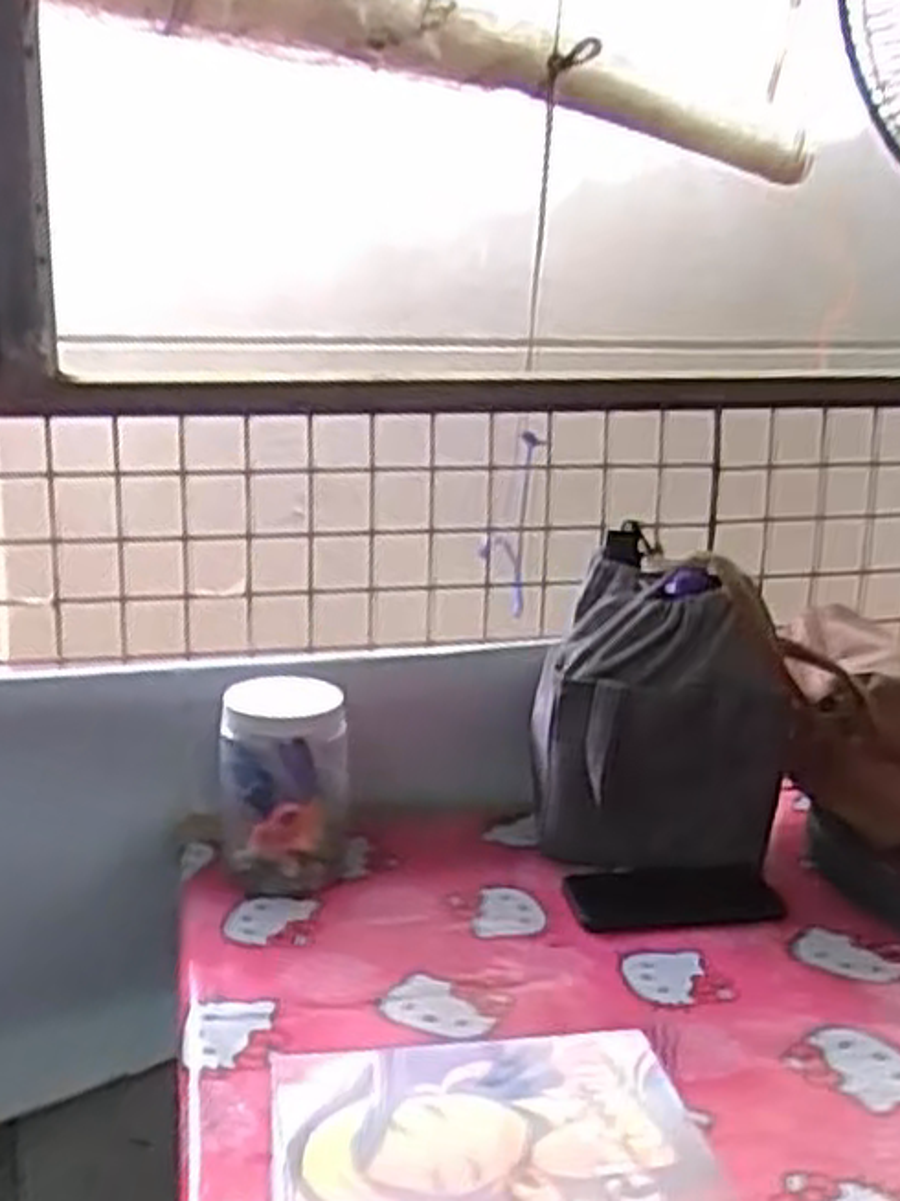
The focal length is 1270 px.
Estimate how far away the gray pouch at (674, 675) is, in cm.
111.3
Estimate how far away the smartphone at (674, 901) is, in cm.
102.6
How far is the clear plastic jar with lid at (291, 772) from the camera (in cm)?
105.4
